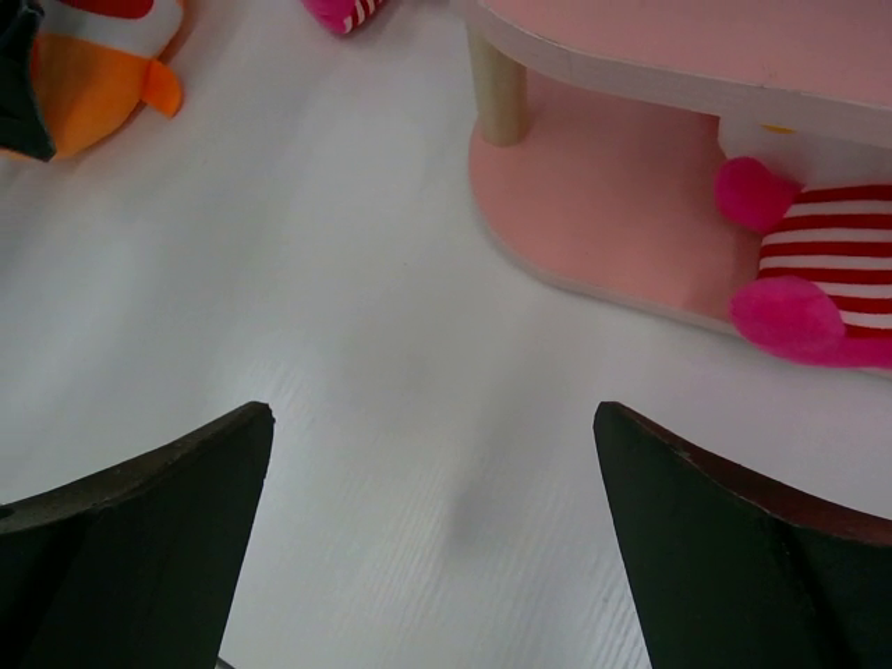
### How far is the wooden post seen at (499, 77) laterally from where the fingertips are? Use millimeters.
right: 33 mm

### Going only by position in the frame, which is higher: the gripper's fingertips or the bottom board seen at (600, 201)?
the bottom board seen at (600, 201)

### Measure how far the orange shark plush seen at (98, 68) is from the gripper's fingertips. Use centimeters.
approximately 41 cm

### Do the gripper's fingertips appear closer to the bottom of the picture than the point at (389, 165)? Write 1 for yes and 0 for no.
1

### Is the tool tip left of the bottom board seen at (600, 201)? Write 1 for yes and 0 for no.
1

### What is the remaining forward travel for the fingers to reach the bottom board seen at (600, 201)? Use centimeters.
approximately 19 cm

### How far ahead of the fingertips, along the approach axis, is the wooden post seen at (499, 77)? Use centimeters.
approximately 21 cm

